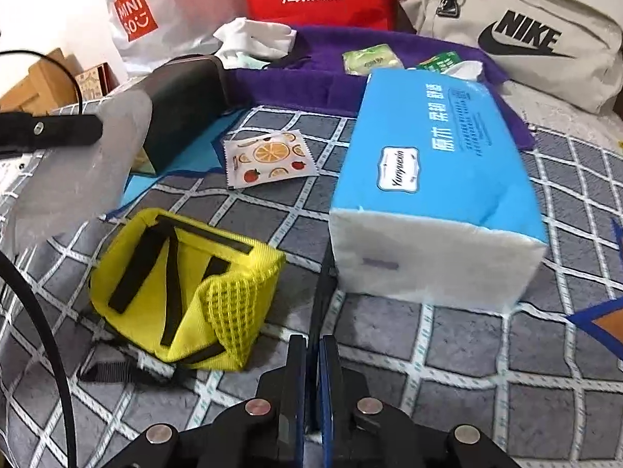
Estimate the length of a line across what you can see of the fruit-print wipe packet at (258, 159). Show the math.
Physical size ≈ 6.2 cm
Endpoints: (226, 165), (309, 151)
Size in the image = √((309 - 226)² + (165 - 151)²) = 84 px
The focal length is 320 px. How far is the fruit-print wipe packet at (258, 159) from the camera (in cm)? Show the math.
Depth = focal length × physical size / size in the image = 320 × 6.2 / 84 = 23.6 cm
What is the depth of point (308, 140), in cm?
23.6
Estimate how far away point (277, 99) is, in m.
0.27
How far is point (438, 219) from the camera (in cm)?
10.2
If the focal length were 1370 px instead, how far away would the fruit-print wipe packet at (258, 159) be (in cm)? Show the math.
Depth = focal length × physical size / size in the image = 1370 × 6.2 / 84 = 101.1 cm
